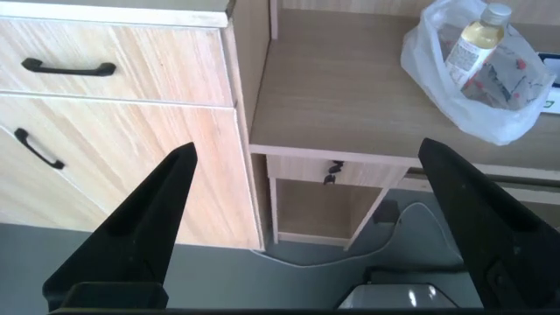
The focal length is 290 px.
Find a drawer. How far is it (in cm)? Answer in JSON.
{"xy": [168, 60], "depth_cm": 36.1}
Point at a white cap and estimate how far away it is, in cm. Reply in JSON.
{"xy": [502, 14], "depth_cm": 45.5}
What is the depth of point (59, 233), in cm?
115.8
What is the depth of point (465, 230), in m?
0.098
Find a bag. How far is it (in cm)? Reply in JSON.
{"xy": [494, 110], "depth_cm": 43.0}
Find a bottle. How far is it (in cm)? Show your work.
Pixel: (481, 38)
Edges: (462, 31), (491, 52)
Apparent size = √((491 - 462)² + (52 - 31)²) = 36 px
Actual size ≈ 6.0 cm
Depth = focal length × actual size / apparent size = 290 × 6.0 / 36 = 48.3 cm
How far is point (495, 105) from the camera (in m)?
0.554
